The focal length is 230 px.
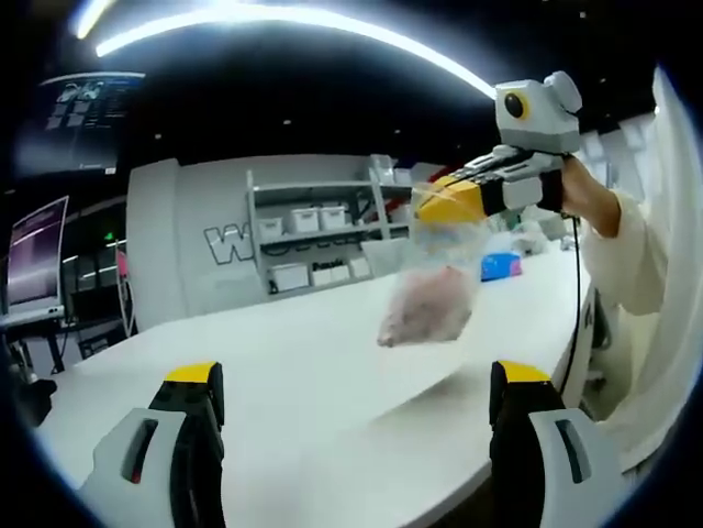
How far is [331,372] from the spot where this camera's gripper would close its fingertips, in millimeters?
138

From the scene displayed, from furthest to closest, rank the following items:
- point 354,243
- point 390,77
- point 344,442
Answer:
point 354,243 → point 390,77 → point 344,442

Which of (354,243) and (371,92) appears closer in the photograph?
(371,92)

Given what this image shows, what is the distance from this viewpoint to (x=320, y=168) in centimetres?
324.9

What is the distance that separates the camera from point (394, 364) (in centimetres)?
23.1

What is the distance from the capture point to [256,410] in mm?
167

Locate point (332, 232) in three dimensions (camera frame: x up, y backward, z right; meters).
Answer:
(0.342, -2.481, -0.259)

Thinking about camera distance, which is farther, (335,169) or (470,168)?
(335,169)

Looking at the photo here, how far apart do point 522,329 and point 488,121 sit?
4.33 meters

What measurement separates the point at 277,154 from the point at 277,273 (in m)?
1.78

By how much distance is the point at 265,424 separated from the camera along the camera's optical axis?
146 mm

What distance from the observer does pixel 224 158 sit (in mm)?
2547

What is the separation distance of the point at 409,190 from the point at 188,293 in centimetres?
329.1

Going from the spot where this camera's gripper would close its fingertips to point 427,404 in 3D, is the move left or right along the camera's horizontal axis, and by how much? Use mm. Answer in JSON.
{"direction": "right", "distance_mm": 56}

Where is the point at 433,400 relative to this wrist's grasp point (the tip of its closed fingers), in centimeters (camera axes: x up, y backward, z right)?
(-5.3, -2.5, 6.1)

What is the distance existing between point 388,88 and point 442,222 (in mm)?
2994

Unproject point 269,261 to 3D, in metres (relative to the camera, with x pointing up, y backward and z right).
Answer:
(0.041, -2.703, -1.055)

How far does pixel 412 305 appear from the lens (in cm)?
16.5

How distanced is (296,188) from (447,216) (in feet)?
8.26

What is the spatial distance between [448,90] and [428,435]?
352.1cm

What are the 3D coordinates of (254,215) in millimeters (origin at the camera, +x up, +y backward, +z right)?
(481, -2084, -994)

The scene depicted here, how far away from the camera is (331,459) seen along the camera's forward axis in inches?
4.12

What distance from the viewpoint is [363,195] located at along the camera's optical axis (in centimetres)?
327.6

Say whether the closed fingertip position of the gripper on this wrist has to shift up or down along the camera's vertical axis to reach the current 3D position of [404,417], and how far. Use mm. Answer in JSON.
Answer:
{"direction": "down", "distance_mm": 58}

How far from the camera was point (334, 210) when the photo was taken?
254.9cm

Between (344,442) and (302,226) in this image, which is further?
(302,226)

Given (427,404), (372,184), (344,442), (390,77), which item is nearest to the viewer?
(344,442)
